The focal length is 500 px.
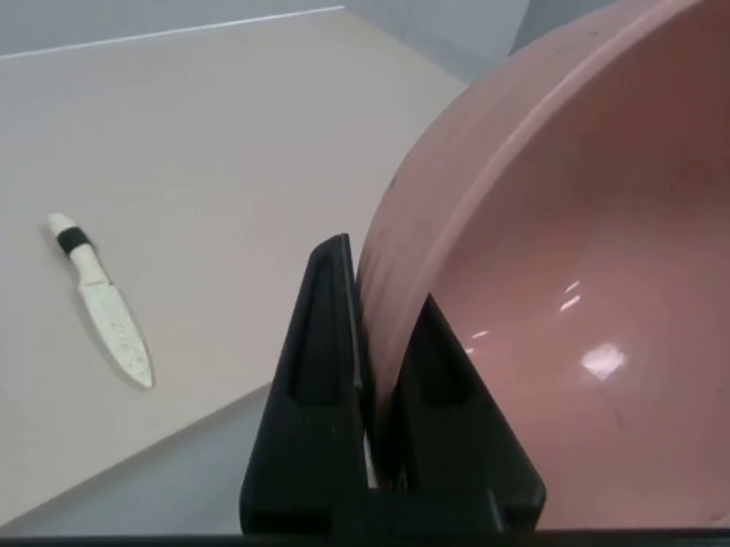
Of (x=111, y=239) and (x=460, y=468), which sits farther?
(x=111, y=239)

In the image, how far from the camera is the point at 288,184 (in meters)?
0.48

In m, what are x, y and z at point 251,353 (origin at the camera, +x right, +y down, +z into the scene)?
(-0.082, 0.057, 0.350)

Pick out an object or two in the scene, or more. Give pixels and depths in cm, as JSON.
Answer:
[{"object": "white knife", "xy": [104, 304], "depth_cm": 33.4}]

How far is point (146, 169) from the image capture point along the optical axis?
44.8cm

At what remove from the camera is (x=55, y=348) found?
1.031 feet

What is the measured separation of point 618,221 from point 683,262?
2.4 centimetres

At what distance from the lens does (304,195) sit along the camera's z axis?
1.565 feet

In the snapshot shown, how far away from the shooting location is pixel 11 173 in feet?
1.33

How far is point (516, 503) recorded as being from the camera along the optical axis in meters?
0.06

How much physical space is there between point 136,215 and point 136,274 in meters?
0.07

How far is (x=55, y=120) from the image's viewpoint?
1.527ft

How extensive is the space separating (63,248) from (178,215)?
0.320ft

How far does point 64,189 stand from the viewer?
0.41 meters

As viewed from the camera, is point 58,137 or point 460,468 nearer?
point 460,468

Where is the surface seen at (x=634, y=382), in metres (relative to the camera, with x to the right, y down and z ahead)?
(0.081, 0.033, 0.156)

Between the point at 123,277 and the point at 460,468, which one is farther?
the point at 123,277

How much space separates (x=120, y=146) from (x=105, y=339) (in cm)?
23.1
